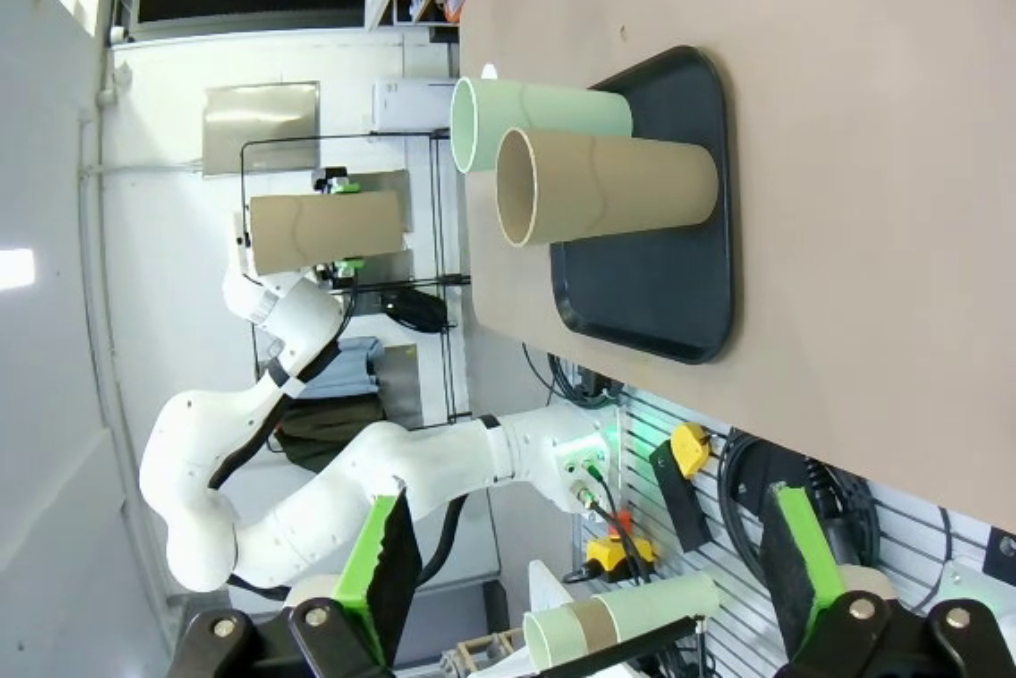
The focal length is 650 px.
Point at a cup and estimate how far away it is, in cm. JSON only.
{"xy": [487, 110], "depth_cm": 52.2}
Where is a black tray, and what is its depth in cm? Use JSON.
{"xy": [653, 290], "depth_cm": 60.1}
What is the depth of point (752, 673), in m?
0.725
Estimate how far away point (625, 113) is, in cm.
59.1
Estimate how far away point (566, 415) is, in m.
1.024
